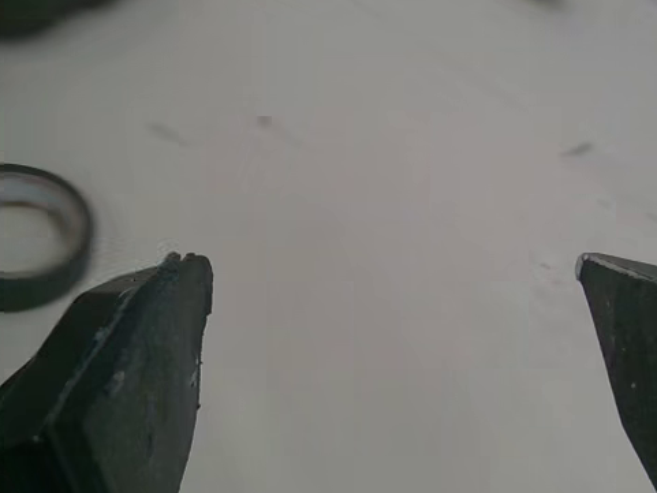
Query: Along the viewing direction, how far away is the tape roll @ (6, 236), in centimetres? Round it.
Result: Approximately 20 centimetres
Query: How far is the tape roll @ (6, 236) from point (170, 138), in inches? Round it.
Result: Approximately 3 inches
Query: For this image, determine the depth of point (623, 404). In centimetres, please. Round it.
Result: Approximately 8 centimetres
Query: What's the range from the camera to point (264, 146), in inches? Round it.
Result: Approximately 11 inches
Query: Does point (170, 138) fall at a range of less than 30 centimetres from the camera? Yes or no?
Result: Yes
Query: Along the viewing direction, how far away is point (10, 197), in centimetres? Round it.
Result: Approximately 21 centimetres
